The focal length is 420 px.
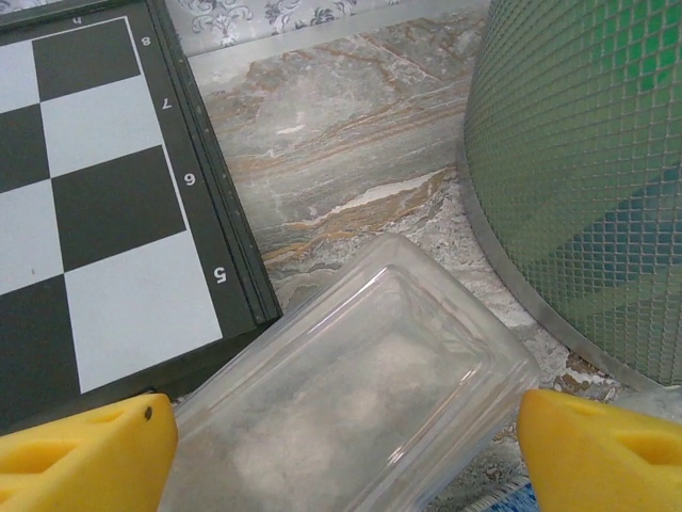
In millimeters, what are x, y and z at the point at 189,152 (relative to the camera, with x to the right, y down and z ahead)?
(-56, -38, 151)

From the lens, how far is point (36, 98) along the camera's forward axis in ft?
0.535

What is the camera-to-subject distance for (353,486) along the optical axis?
0.139m

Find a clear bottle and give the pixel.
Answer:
[362, 384]

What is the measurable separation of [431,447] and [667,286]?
3.47 inches

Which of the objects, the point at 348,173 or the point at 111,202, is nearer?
the point at 111,202

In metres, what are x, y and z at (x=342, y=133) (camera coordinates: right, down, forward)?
(0.000, -0.061, 0.208)

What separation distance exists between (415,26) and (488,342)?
192mm

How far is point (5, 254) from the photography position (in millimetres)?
133

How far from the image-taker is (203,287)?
0.419 ft

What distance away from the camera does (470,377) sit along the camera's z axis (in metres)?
0.155

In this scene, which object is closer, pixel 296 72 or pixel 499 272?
pixel 499 272

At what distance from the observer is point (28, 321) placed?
123 millimetres

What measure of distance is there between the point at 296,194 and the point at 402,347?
0.273ft

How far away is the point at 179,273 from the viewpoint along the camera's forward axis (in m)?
0.130

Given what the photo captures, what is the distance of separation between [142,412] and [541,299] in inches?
5.42

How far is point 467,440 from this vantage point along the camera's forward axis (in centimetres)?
14.6

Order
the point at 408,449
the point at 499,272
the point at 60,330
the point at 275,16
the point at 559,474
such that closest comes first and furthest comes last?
1. the point at 559,474
2. the point at 60,330
3. the point at 408,449
4. the point at 499,272
5. the point at 275,16
